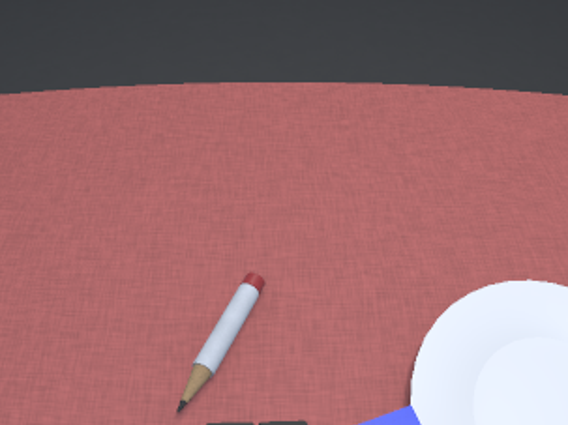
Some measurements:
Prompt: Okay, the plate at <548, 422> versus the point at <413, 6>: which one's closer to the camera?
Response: The plate at <548, 422>

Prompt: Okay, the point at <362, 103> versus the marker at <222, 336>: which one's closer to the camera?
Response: The marker at <222, 336>

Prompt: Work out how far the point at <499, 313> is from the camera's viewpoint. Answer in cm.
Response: Approximately 45.4 cm

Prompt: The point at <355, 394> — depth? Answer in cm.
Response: Approximately 41.0 cm

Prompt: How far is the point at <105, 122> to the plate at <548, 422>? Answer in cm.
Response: Approximately 54.0 cm

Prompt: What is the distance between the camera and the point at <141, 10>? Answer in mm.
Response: Approximately 2522 mm

